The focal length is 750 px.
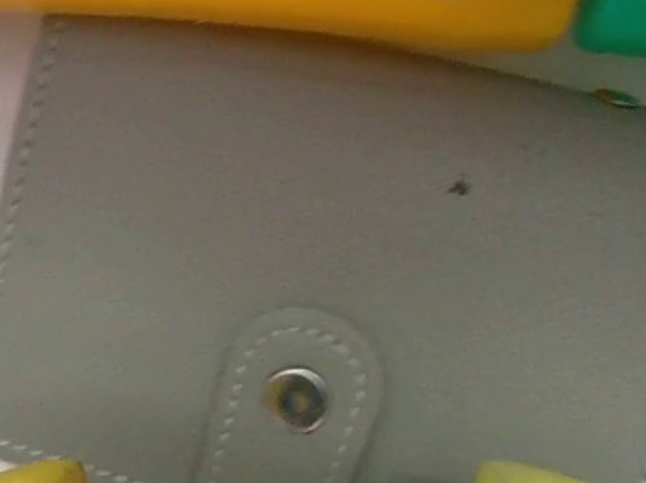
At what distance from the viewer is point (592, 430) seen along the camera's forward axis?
117 millimetres

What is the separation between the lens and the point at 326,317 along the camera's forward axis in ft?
0.385

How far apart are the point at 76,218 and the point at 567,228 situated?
7.8 cm

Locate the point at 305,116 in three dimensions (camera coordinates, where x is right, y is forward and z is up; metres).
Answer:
(-0.003, 0.117, 0.020)

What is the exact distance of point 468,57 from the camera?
0.411 feet

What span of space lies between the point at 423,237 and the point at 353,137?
0.019 metres

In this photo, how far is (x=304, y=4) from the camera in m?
0.098

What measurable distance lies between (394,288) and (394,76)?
0.108 ft

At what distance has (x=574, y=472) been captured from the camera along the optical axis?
0.117 meters

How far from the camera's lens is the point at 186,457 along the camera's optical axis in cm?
12.0

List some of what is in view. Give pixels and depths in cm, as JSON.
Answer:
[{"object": "small flat grey card holder", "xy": [370, 290], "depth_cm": 11.7}]

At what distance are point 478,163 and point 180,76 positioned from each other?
49 millimetres

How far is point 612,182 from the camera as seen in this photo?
0.116 metres

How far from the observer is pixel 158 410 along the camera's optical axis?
12.0cm

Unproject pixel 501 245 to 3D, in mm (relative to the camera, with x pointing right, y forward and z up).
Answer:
(27, 117, -1)
